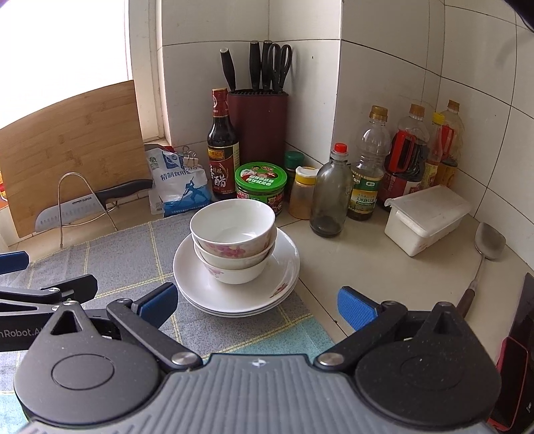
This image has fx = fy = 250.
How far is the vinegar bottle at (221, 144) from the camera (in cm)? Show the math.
Physical size ~ 6.3 cm
Edges: (207, 145), (238, 143)
Apparent size = sqrt((238 - 207)**2 + (145 - 143)**2) = 31 px
Depth = focal length * physical size / apparent size = 250 * 6.3 / 31 = 50.8 cm
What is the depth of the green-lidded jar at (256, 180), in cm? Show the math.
Physical size ~ 10.5 cm
Edges: (235, 171), (283, 193)
Apparent size = sqrt((283 - 235)**2 + (193 - 171)**2) = 53 px
Depth = focal length * physical size / apparent size = 250 * 10.5 / 53 = 49.5 cm
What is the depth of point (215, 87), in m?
0.503
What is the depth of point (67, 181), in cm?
39.7
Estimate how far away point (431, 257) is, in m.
0.411
